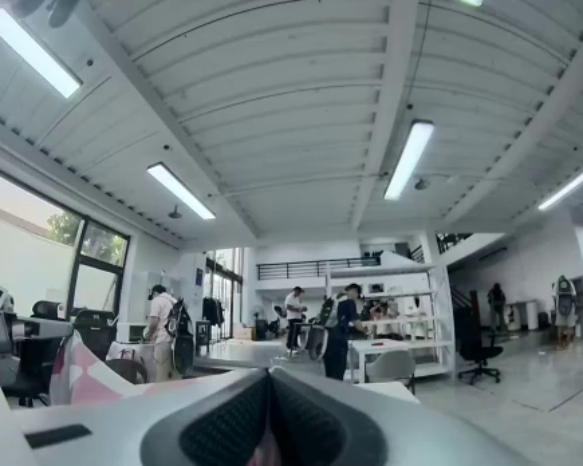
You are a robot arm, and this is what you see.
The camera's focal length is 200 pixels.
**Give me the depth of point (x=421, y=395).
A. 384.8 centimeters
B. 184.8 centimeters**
B

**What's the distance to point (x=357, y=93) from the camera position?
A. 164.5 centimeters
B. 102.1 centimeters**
A

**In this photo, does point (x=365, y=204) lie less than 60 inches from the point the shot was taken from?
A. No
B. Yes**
A

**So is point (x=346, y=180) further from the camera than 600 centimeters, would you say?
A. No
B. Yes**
A

